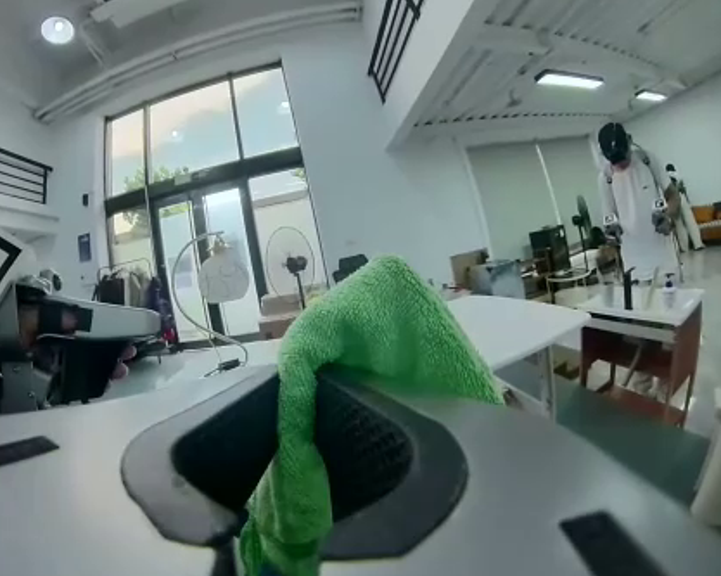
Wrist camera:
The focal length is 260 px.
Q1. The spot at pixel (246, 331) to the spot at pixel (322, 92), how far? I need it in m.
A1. Between the spot at pixel (246, 331) and the spot at pixel (322, 92), the distance is 3.71 meters.

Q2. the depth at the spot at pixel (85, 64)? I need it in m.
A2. Relative to the camera, the spot at pixel (85, 64) sits at a depth of 1.80 meters.

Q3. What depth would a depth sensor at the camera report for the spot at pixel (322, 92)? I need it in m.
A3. The estimated depth of the spot at pixel (322, 92) from the camera is 3.12 meters.

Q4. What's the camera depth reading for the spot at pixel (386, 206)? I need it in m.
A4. In camera coordinates, the spot at pixel (386, 206) has a depth of 3.40 meters.

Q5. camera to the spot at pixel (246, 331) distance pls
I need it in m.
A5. The spot at pixel (246, 331) appears at a camera distance of 3.56 meters.

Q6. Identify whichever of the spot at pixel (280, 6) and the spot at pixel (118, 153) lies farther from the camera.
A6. Ranking the spot at pixel (280, 6) and the spot at pixel (118, 153) by depth, the farther comes out as the spot at pixel (118, 153).

